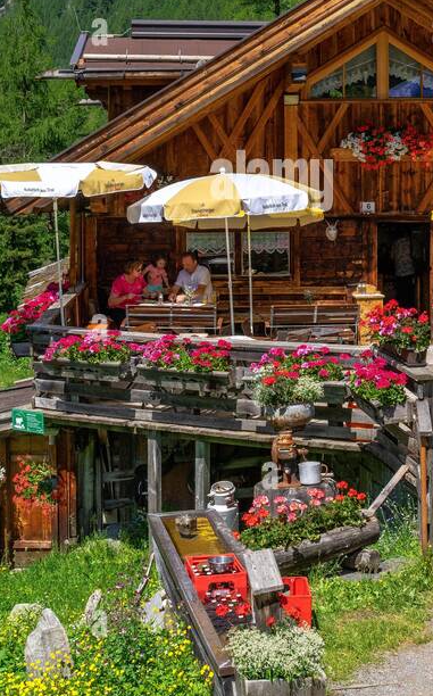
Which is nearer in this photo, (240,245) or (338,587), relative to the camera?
(338,587)

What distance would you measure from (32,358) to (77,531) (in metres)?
3.59

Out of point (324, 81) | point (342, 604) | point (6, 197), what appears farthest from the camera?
point (324, 81)

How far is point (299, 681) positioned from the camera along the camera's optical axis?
23.8ft

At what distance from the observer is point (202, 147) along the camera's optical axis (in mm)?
16661

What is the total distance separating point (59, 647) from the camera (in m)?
11.2

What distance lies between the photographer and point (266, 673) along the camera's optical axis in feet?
23.7

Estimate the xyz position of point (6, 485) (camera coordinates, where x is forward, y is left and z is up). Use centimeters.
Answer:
(1822, 360, -231)

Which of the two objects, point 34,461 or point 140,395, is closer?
point 140,395

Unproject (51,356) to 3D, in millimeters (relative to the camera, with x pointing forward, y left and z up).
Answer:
(15386, 2428, -98)

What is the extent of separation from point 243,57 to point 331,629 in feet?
30.0

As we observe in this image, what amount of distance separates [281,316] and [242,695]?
32.3 ft

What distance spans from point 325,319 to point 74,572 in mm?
5582

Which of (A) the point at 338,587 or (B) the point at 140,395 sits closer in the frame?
(A) the point at 338,587

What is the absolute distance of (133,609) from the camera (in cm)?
1217

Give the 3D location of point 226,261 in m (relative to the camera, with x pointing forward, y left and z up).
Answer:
(17.44, -0.18, 1.50)

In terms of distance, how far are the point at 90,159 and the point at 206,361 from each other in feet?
13.3

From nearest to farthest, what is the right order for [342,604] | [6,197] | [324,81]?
[342,604], [6,197], [324,81]

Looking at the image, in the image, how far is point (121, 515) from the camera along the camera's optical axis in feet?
59.8

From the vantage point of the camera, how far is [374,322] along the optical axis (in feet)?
41.5

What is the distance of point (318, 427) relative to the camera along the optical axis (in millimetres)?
13243

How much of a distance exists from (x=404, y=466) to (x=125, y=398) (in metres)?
4.76

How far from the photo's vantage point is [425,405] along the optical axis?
11.2 m
